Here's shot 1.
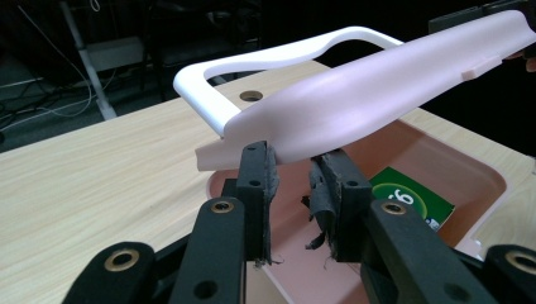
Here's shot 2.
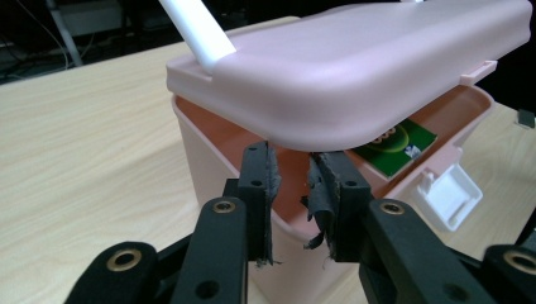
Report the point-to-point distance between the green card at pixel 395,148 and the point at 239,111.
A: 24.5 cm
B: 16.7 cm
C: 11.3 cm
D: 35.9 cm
B: 16.7 cm
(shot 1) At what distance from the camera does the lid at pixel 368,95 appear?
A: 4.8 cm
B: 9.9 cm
B: 9.9 cm
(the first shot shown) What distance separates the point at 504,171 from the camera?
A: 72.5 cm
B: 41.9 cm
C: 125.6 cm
B: 41.9 cm
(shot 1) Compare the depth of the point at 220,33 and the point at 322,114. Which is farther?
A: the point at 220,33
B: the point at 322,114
A: the point at 220,33
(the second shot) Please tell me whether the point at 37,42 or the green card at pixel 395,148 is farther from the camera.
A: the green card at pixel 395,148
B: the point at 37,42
B: the point at 37,42
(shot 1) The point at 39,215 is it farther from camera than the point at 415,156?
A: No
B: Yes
B: Yes
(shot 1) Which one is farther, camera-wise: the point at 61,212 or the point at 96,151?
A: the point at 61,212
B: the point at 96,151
B: the point at 96,151
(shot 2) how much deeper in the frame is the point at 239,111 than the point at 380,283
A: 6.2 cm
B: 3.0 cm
A: 6.2 cm
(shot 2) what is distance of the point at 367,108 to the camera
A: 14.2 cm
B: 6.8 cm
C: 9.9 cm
C: 9.9 cm
